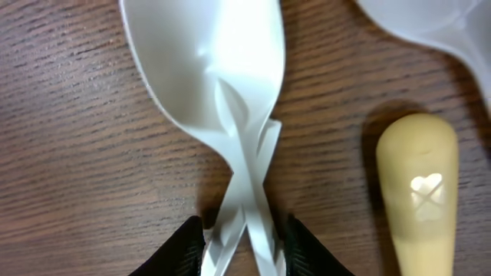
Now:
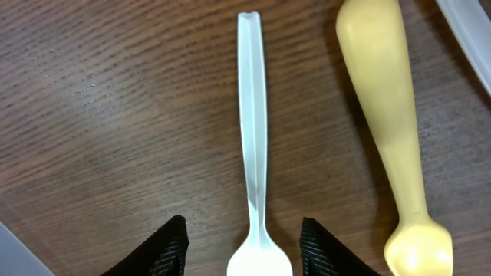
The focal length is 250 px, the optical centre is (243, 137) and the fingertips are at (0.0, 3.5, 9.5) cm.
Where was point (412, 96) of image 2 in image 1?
[453, 219]
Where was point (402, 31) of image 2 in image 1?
[456, 168]
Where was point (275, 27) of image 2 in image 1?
[305, 133]
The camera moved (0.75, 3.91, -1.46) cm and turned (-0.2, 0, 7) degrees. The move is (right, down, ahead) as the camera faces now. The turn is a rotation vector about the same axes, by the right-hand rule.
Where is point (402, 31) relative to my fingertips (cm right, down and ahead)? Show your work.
Same point in image 1: (456, 168)
Lens distortion: small
Corrected for the turn = (456, 168) rotated by (0.2, 0, -7) degrees = (458, 141)
Shift in y = 141 - 31 = 110 px
Pixels from centre = 141 - 137 = 4 px
Depth = (focal length × move down - pixels from centre × move ahead) / shift = (250 × 3.91 - 4 × (-1.46)) / 110 = (977.5 - (-5.84)) / 110 = 983.34 / 110 = 8.9 cm
Right of the camera = (x - centre x) × depth / focal length = (402 - 243) × 8.9 / 250 = 5.7 cm
Down from the camera = (y - centre y) × depth / focal length = (31 - 137) × 8.9 / 250 = -3.8 cm
Offset = (right, down, depth) - fingertips = (5.7, -3.8, 8.9) - (0.0, 3.5, 9.5) = (5.7, -7.3, -0.6) cm
Is that point where the fingertips would close? no
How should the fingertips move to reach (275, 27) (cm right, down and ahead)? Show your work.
Same point in image 1: (305, 133)
Lens distortion: small
Corrected for the turn = (305, 133) rotated by (0.2, 0, -7) degrees = (304, 125)
Shift in y = 125 - 27 = 98 px
Pixels from centre = 125 - 137 = -12 px
Depth = (focal length × move down - pixels from centre × move ahead) / shift = (250 × 3.91 - (-12) × (-1.46)) / 98 = (977.5 - 17.52) / 98 = 959.98 / 98 = 9.8 cm
Right of the camera = (x - centre x) × depth / focal length = (275 - 243) × 9.8 / 250 = 1.3 cm
Down from the camera = (y - centre y) × depth / focal length = (27 - 137) × 9.8 / 250 = -4.3 cm
Offset = (right, down, depth) - fingertips = (1.3, -4.3, 9.8) - (0.0, 3.5, 9.5) = (1.3, -7.8, 0.3) cm
Is that point where the fingertips would close? no
